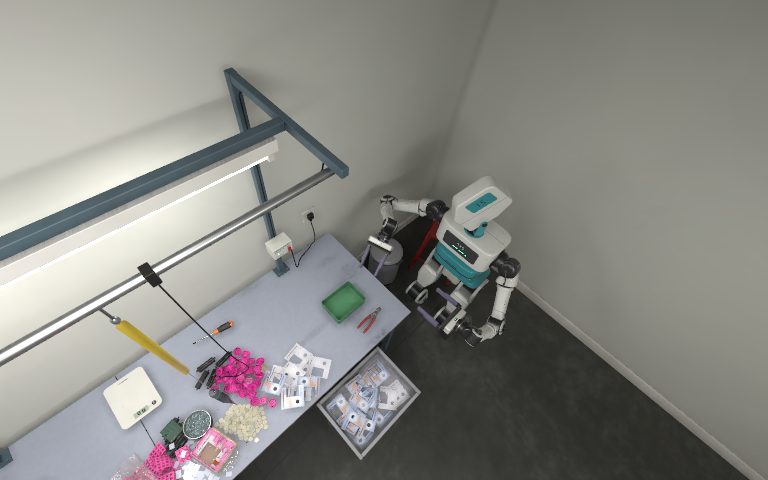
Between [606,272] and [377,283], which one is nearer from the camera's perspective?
[377,283]

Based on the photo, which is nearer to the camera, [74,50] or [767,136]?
[74,50]

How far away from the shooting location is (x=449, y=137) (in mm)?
2650

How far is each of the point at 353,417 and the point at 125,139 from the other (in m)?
1.493

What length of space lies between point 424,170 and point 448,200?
0.438 m

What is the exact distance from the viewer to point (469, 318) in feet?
4.898

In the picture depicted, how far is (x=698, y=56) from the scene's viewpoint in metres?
1.446

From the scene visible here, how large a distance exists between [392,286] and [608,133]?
1.768m

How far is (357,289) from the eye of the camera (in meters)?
2.000

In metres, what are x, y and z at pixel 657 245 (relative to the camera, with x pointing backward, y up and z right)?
(-1.978, -0.031, 1.559)

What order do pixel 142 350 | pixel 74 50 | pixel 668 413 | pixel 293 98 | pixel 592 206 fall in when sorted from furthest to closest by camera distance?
pixel 668 413 > pixel 592 206 > pixel 142 350 > pixel 293 98 > pixel 74 50

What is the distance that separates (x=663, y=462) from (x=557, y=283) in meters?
1.346

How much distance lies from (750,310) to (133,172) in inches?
112.63

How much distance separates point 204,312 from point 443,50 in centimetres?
189.7

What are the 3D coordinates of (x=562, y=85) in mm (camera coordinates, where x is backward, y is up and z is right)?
(-1881, 838, 968)

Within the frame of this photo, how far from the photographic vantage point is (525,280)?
9.511ft

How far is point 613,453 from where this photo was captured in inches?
92.85

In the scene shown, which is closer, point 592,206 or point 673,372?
point 592,206

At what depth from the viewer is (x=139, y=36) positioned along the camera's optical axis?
871 millimetres

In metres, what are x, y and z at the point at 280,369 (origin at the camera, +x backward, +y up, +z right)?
(-1.704, -0.636, -0.508)

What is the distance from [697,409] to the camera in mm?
2378

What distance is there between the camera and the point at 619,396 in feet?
8.474

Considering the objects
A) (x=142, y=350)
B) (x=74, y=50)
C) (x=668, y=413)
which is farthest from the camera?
(x=668, y=413)
